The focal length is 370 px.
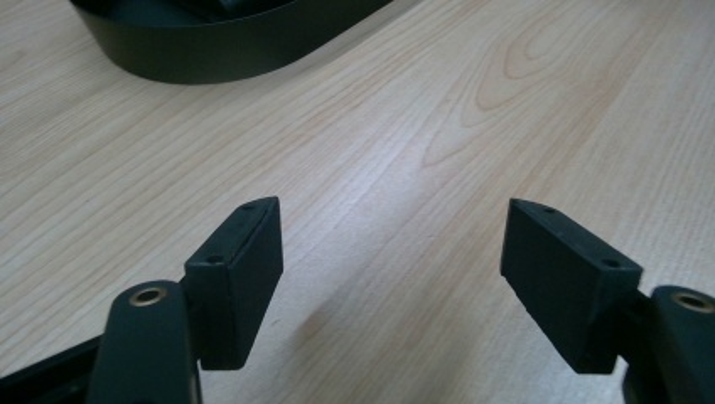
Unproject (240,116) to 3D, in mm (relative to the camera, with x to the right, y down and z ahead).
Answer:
(-56, -40, 172)

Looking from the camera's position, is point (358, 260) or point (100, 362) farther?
point (358, 260)

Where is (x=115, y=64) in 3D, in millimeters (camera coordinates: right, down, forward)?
(-131, -74, 196)

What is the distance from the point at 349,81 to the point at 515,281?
131 mm

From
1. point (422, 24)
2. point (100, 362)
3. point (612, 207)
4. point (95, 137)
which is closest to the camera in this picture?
point (100, 362)

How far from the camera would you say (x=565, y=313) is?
0.07 metres

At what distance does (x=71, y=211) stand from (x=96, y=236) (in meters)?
0.02

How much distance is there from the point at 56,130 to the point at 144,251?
8.8 cm

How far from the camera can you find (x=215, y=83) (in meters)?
0.19

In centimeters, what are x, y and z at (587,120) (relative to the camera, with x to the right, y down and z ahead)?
(10.6, -3.8, 16.8)

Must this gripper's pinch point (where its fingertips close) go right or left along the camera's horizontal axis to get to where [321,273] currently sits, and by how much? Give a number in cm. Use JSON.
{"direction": "left", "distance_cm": 2.2}

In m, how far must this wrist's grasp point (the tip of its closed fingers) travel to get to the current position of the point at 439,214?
0.04

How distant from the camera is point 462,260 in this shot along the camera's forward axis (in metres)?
0.13

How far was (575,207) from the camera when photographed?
0.14 m

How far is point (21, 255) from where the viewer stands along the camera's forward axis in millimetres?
132

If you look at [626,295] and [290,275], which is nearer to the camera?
[626,295]

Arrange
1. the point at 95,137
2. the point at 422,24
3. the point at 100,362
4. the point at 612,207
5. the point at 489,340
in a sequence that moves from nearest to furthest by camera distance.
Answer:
the point at 100,362
the point at 489,340
the point at 612,207
the point at 95,137
the point at 422,24

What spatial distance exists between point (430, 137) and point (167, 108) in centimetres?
12.6

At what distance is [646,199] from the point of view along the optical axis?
14.3cm

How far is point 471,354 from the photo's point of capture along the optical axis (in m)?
0.11

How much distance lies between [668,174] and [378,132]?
0.12m

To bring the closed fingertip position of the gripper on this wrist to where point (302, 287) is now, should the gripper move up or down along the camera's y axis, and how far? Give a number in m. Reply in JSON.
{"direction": "down", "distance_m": 0.021}

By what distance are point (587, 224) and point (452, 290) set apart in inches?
2.36

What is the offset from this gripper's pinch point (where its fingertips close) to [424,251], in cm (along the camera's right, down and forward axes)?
(1.4, 1.0, 1.8)

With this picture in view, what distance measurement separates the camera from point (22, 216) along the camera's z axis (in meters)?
0.14

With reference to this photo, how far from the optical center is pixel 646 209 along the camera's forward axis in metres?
0.14

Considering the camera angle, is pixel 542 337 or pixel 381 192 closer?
pixel 542 337
